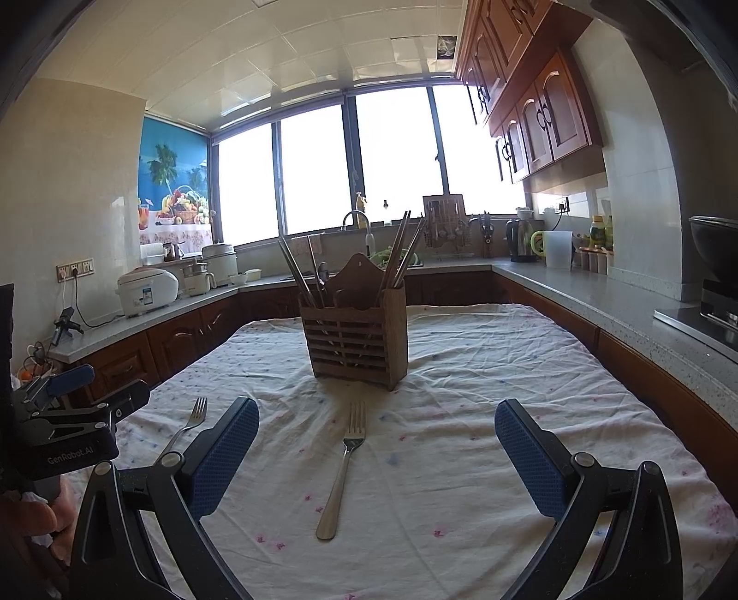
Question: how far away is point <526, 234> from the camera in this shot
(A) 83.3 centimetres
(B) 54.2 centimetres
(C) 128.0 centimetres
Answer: C

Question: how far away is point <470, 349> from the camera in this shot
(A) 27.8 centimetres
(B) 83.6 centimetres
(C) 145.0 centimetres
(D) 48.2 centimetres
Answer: D

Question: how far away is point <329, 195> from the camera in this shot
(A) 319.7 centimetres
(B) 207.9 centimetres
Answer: B

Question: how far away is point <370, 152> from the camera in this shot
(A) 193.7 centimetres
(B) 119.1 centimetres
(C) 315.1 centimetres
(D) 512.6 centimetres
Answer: A

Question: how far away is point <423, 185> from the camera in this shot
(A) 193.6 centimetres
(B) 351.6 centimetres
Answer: A

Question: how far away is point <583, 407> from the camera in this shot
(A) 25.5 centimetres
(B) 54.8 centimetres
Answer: A

